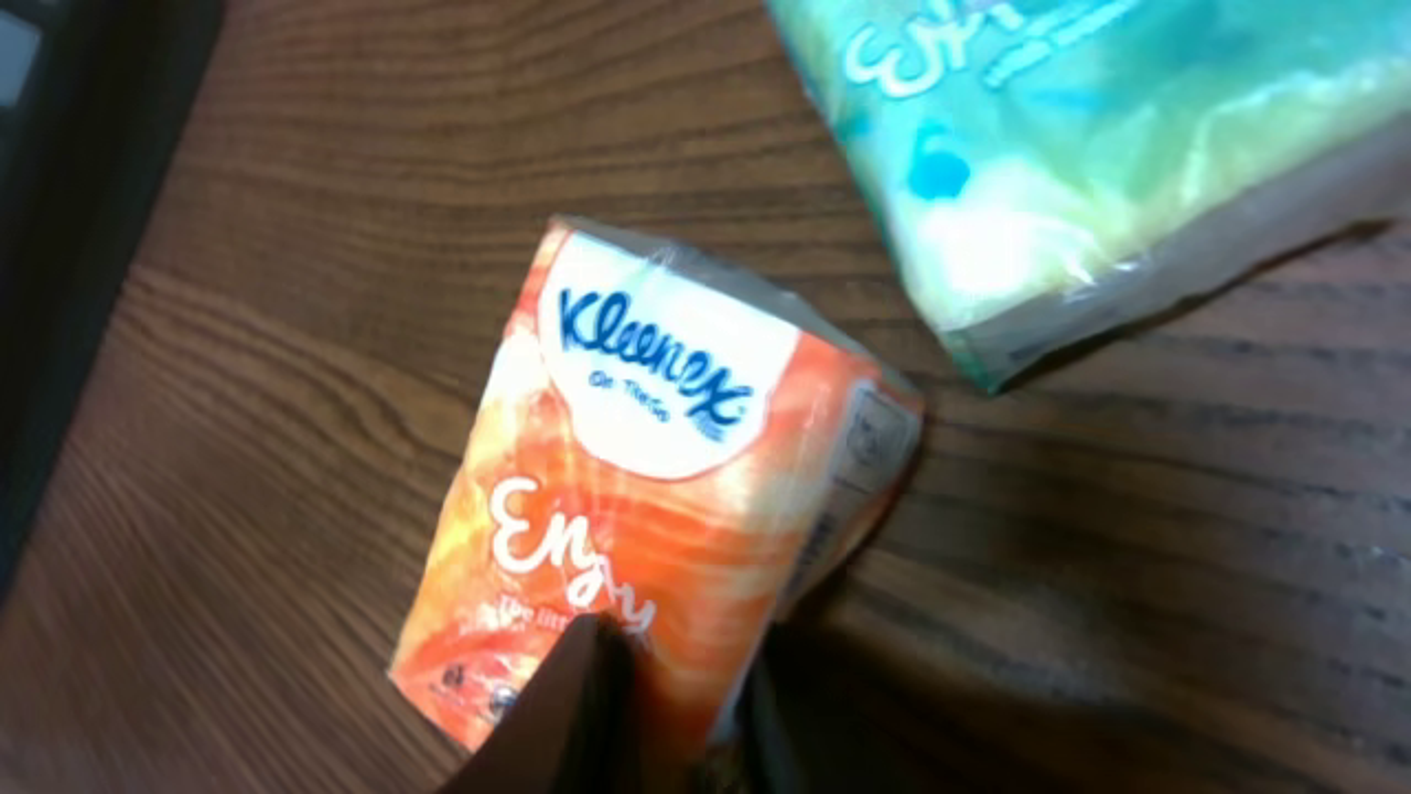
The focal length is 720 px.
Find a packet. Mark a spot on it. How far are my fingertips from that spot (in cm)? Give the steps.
Where the fingertips would meet: pixel (697, 657), depth ≈ 9.5 cm
Packet: pixel (697, 431), depth ≈ 8.3 cm
Ahead = object depth − fingertip depth = 8.3 − 9.5 = -1.2 cm
Right of the fingertips ≈ 0.0 cm
Down from the fingertips ≈ -3.1 cm
Total distance = √(ahead² + right² + down²) = √((-1.2)² + 0.0² + (-3.1)²) = 3.3 cm
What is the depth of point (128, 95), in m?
0.258
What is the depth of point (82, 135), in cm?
24.9
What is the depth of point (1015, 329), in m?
0.077
